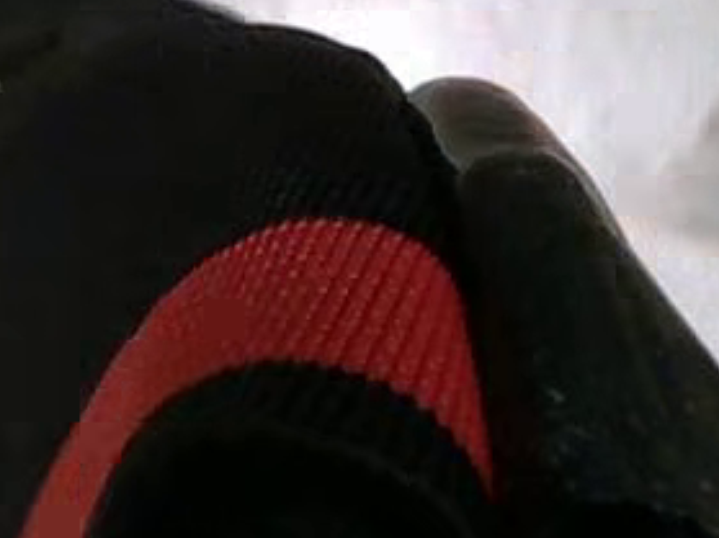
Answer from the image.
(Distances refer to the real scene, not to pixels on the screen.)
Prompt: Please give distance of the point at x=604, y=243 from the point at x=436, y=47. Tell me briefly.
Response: About 27.3 in apart.

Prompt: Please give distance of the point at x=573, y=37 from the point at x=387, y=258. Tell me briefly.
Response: About 29.9 in apart.

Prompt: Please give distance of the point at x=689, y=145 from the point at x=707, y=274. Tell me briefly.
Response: About 3.9 in apart.

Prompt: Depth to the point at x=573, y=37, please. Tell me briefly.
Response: Its depth is about 30.8 in.

